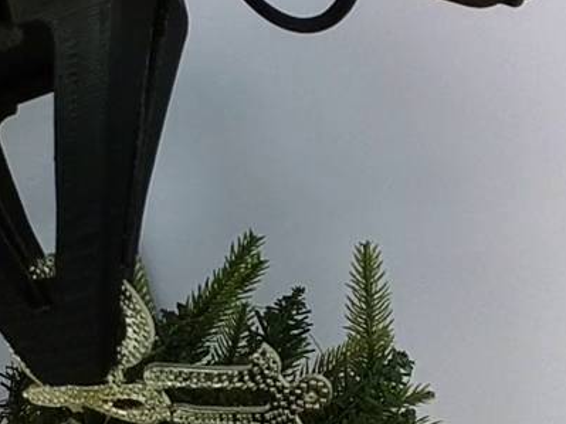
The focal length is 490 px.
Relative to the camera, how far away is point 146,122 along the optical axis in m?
0.092

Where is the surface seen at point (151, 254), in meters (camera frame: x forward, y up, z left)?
(0.671, -0.060, 0.186)

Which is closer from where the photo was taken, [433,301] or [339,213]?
[433,301]

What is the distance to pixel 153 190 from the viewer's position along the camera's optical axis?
66.8 cm

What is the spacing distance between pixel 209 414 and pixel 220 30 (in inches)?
23.96

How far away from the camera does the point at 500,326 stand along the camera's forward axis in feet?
1.600

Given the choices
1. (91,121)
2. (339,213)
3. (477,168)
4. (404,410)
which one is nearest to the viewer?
(91,121)

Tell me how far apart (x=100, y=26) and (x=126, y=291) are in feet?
0.152

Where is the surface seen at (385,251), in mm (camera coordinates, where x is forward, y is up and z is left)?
(540, -44, -115)

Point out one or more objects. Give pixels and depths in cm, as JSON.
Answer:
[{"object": "flat gold beaded ornament", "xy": [216, 417], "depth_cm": 8.4}]

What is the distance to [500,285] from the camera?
488 millimetres

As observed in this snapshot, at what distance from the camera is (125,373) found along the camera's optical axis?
3.48 inches

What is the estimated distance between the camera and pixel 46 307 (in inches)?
3.13

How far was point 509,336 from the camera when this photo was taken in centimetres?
48.3

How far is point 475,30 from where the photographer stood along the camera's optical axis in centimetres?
49.1

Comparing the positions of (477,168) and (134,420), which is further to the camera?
(477,168)

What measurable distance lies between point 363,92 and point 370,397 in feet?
1.362

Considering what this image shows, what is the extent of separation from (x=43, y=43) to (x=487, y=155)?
49.6 cm
